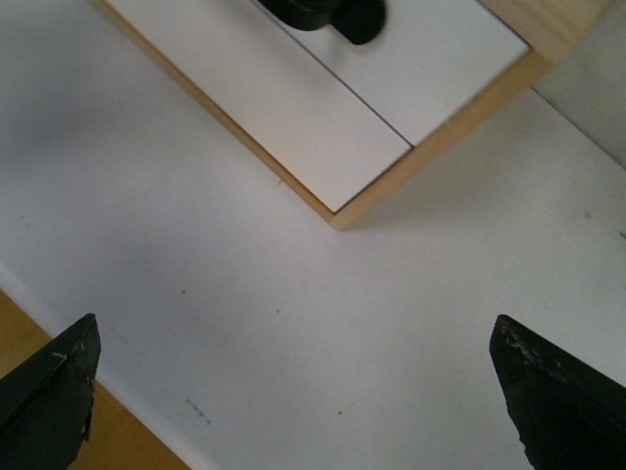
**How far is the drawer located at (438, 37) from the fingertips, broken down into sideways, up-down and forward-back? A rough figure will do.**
It's 3 in right, 1 in up and 6 in forward.

